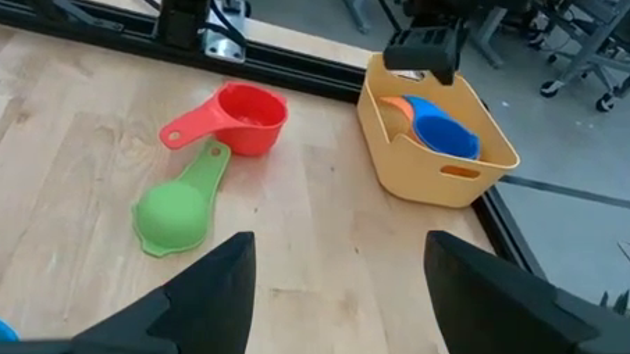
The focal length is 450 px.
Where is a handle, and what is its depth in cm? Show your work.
Location: (202, 121)
Endpoints: (159, 135), (225, 113)
Size in pixels = √((225 − 159)² + (135 − 113)²) = 70 px
Real size ≈ 6.4 cm
Distance from the camera = focal length × real size ÷ size in pixels = 450 × 6.4 ÷ 70 = 41.1 cm
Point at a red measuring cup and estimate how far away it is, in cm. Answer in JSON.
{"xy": [242, 132], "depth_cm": 43.3}
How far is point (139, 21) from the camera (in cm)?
55.8
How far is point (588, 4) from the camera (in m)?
3.28
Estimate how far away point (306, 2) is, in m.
3.26
